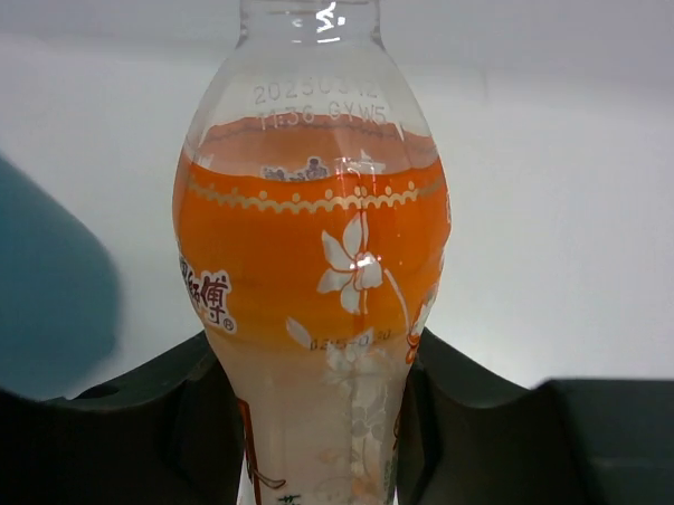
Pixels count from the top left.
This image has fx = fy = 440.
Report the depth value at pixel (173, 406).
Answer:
6.9 centimetres
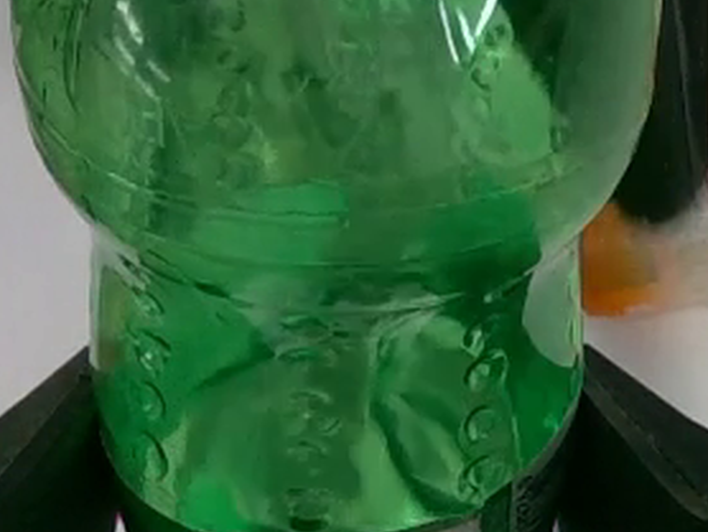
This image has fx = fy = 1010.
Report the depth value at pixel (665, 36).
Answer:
12.4 centimetres
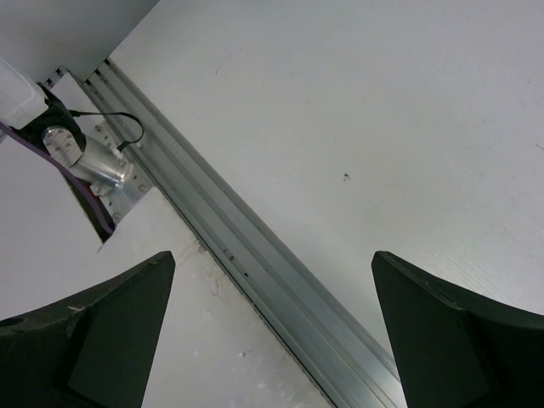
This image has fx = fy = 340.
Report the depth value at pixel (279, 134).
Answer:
47.3 centimetres
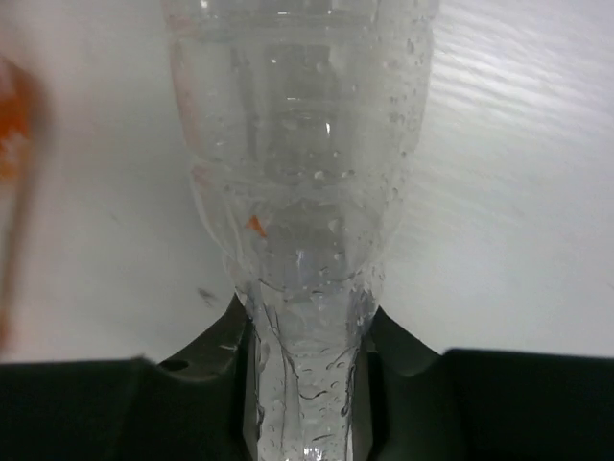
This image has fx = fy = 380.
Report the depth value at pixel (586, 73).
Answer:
12.0 centimetres
